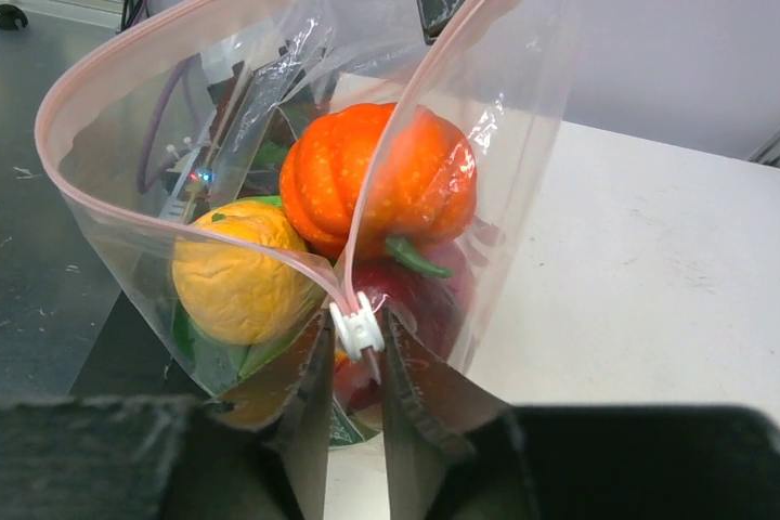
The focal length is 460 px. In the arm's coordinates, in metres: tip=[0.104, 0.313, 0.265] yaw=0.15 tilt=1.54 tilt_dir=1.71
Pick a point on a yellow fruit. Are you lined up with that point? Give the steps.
Yellow fruit: at (243, 291)
Spot straight below the gripper: (352, 316)
Offset right in the picture ~ -0.039 m
Offset up in the picture ~ 0.021 m
Picture right, in the arm's axes = (cos(yaw), sin(yaw)) = (cos(0.15), sin(0.15)) = (0.989, 0.149)
Picture up, in the arm's axes = (-sin(yaw), cos(yaw)) = (-0.149, 0.989)
Move = offset right * picture right + offset up * picture up = -0.039 * (0.989, 0.149) + 0.021 * (-0.149, 0.989) = (-0.042, 0.015) m
Goal = tip + move = (0.104, 0.313) + (-0.042, 0.015) = (0.062, 0.328) m
Distance to move = sqrt((-0.042)**2 + 0.015**2) = 0.045 m
Lined up (within 0.02 m)? 0.045 >= 0.02, so no
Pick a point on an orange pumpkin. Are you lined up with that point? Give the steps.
Orange pumpkin: at (418, 213)
Spot straight below the gripper: (352, 316)
Offset right in the picture ~ 0.025 m
Offset up in the picture ~ 0.045 m
Picture right, in the arm's axes = (cos(yaw), sin(yaw)) = (cos(0.15), sin(0.15)) = (0.989, 0.149)
Picture up, in the arm's axes = (-sin(yaw), cos(yaw)) = (-0.149, 0.989)
Move = offset right * picture right + offset up * picture up = 0.025 * (0.989, 0.149) + 0.045 * (-0.149, 0.989) = (0.018, 0.048) m
Goal = tip + move = (0.104, 0.313) + (0.018, 0.048) = (0.122, 0.361) m
Distance to move = sqrt(0.018**2 + 0.048**2) = 0.051 m
Lined up (within 0.02 m)? 0.051 >= 0.02, so no
